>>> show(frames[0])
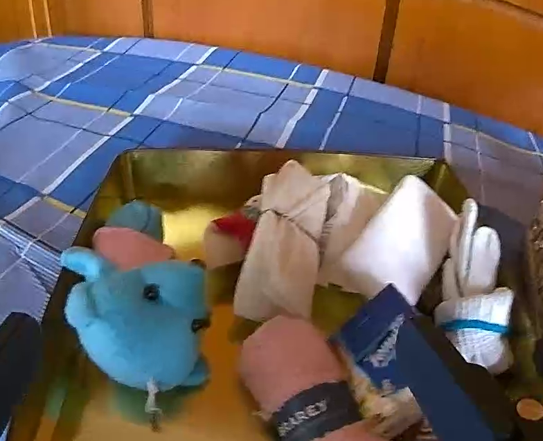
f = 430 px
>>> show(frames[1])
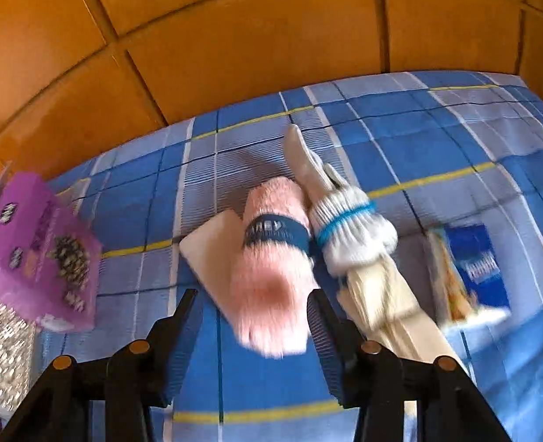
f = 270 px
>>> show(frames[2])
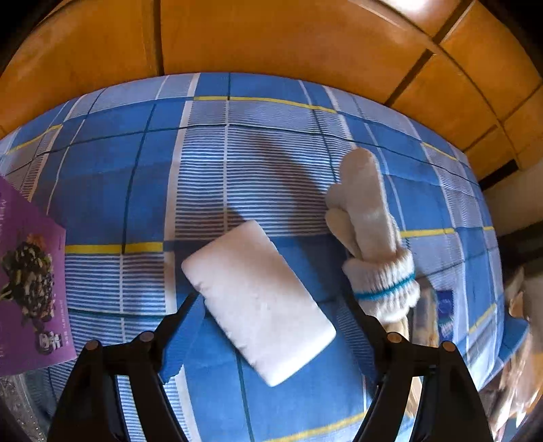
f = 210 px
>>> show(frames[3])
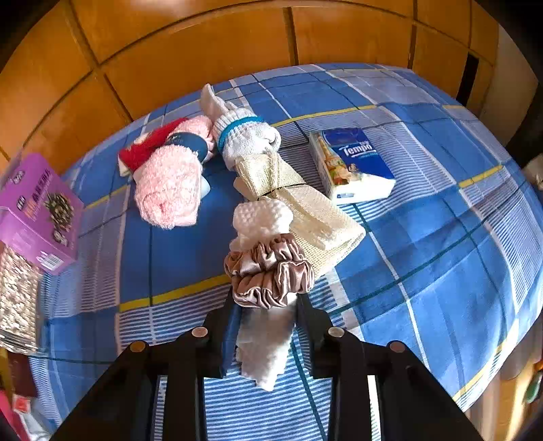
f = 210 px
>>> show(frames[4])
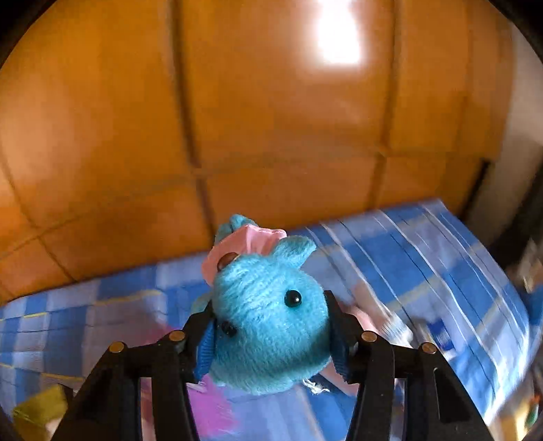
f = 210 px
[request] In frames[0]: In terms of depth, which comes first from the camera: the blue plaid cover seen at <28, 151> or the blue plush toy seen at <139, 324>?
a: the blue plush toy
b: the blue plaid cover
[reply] a
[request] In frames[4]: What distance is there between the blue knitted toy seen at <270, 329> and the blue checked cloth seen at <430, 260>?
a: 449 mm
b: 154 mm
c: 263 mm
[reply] a
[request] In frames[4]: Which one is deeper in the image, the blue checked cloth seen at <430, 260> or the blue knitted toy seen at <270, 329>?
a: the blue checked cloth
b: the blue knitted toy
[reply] a
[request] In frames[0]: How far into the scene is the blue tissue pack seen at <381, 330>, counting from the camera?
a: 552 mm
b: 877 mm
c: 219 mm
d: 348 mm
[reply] c
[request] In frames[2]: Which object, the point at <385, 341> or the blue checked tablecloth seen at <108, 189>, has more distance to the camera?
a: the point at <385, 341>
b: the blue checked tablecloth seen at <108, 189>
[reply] b
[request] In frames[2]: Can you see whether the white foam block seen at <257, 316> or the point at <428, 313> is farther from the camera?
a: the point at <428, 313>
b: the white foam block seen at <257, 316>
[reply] a
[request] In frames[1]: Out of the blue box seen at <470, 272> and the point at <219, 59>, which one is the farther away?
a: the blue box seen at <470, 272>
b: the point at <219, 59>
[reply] b
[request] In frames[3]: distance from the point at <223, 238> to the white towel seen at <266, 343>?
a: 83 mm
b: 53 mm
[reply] a
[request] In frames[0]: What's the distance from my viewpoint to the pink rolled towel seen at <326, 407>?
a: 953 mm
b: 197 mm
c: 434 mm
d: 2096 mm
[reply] b
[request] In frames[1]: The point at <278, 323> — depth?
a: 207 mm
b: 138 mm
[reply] b
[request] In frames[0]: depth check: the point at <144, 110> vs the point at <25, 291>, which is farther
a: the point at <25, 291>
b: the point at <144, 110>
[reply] b
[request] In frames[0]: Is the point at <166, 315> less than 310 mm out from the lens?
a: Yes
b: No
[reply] a
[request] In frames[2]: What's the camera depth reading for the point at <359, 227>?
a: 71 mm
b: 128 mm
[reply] b
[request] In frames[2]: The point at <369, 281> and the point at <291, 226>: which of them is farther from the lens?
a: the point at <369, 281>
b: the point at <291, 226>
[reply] b
